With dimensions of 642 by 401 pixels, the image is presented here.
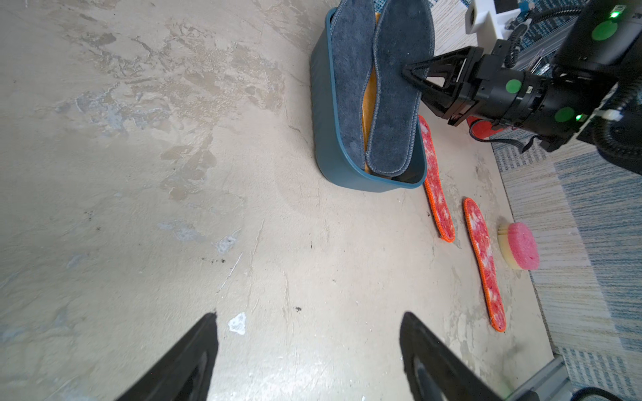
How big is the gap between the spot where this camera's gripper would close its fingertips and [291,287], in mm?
151

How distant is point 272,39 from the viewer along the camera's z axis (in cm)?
31.9

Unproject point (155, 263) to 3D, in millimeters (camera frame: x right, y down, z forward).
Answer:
(-129, 54, 187)

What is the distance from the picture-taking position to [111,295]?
0.553 feet

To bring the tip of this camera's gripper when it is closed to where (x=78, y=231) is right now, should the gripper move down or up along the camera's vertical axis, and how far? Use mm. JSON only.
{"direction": "up", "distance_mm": 24}

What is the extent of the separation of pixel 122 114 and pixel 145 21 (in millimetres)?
108

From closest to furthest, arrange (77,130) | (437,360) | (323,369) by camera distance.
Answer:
(437,360)
(77,130)
(323,369)

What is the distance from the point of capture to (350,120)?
31.0 centimetres

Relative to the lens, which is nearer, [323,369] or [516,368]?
[323,369]

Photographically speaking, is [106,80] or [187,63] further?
[187,63]

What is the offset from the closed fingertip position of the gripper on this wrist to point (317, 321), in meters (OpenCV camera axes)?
(0.007, 0.080, 0.149)

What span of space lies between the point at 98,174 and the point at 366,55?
0.341m

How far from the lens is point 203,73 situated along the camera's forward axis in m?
0.253

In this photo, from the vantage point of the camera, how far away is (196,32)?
0.261m

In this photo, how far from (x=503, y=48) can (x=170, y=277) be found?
0.406m

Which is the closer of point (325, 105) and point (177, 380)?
point (177, 380)

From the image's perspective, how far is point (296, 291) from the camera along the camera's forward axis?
241 mm

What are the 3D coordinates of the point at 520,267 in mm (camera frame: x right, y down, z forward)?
(469, 152, 499)

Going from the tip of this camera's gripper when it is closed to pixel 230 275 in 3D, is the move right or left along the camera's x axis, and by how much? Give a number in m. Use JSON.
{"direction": "left", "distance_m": 0.076}

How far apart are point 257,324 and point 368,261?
0.161 meters

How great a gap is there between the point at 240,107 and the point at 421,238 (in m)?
0.333

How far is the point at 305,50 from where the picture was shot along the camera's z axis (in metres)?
0.349

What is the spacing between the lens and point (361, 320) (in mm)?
273

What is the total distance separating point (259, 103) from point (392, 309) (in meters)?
0.308

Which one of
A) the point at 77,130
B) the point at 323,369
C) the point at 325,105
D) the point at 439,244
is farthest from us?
the point at 439,244

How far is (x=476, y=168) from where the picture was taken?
0.563 m

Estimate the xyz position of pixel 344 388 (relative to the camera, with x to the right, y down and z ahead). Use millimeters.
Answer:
(37, 195, 240)
